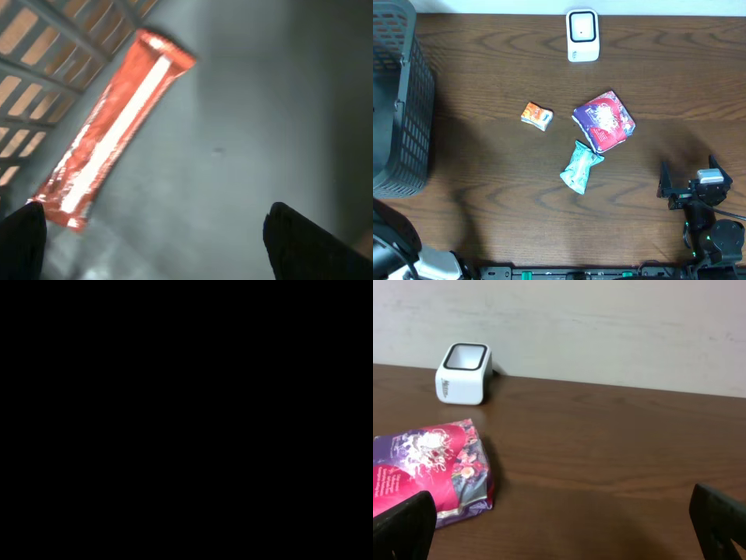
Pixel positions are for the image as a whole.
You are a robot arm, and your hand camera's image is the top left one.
How far is the long red packet near (114,130) from my fingertips? Use centimetres. Return JSON.
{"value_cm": 16.1}

